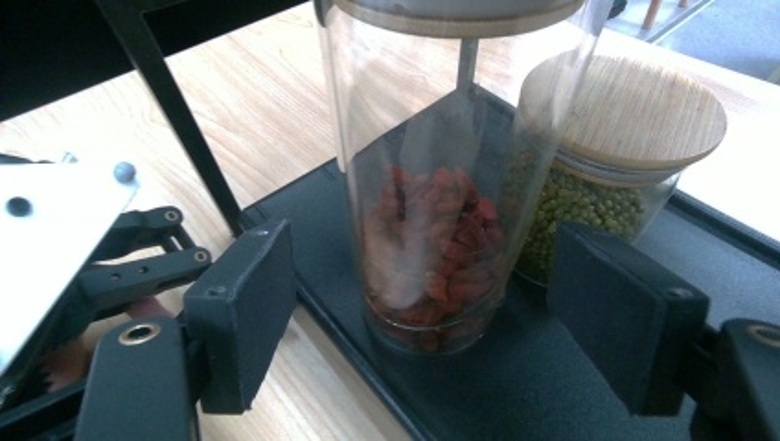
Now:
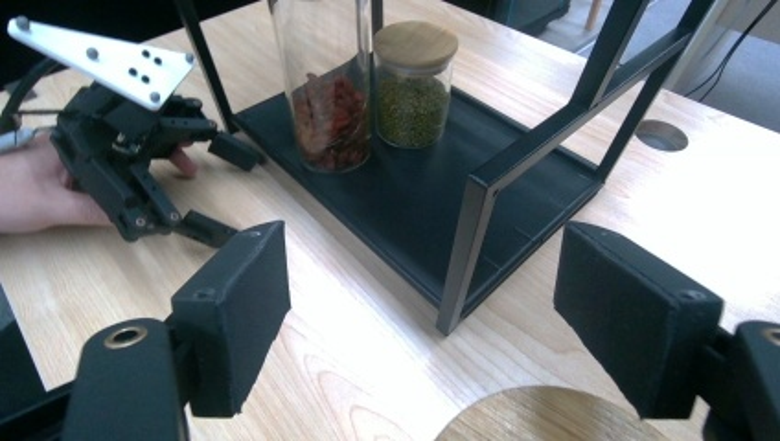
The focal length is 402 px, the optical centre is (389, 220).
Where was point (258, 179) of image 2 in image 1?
[284, 343]
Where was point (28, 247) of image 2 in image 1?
out of view
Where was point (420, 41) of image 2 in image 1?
[631, 104]
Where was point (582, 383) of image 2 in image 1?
out of view
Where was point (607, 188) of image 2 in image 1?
out of view
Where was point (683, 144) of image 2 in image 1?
out of view
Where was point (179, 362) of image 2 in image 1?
on the gripper
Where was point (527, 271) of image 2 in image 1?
out of view
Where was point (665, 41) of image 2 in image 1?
out of view
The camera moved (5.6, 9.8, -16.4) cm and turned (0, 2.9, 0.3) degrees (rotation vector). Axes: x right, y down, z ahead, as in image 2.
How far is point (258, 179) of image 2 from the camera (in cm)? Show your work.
Same point in image 1: (284, 343)
Lens distortion: small
With the camera's turn undone = (284, 343) rotated by (0, -2.9, -0.3) degrees = (263, 345)
Disparity in y = 345 − 179 = 166 px
Pixels from centre = 345 − 220 = 125 px
Depth = (focal length × move down − pixels from centre × move ahead) / disparity = (402 × 9.8 − 125 × (-16.4)) / 166 = (3939.6 − (-2050)) / 166 = 5989.6 / 166 = 36.1 cm
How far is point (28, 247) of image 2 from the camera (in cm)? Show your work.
Same point in image 1: out of view, so can't triangulate
Estimated depth ≈ 31.1 cm
